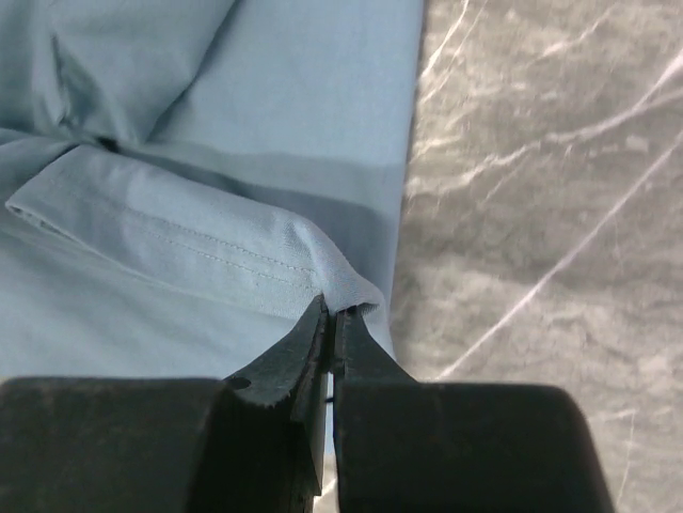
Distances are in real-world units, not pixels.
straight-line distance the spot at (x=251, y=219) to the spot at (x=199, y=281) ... 3.9 centimetres
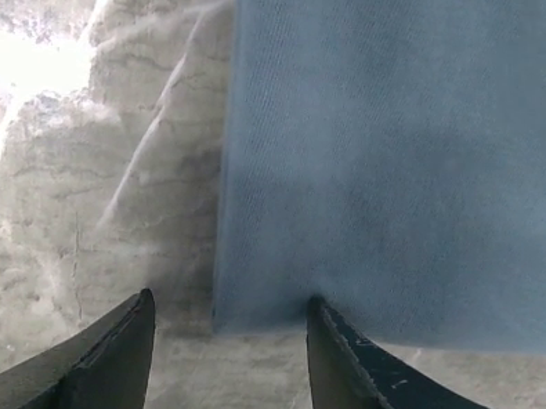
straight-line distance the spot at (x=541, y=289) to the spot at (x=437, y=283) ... 3.0 centimetres
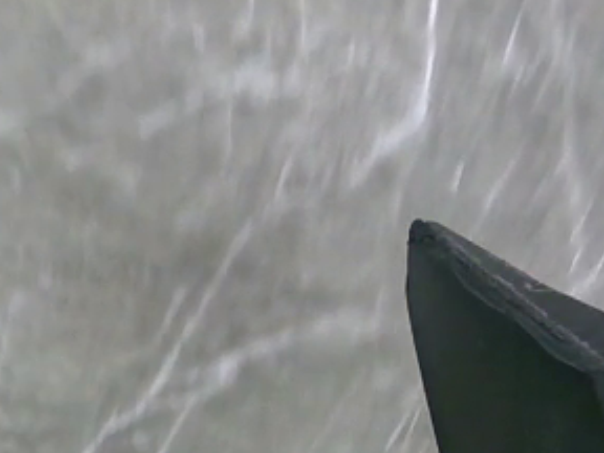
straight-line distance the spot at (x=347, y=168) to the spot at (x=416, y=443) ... 15.4 centimetres
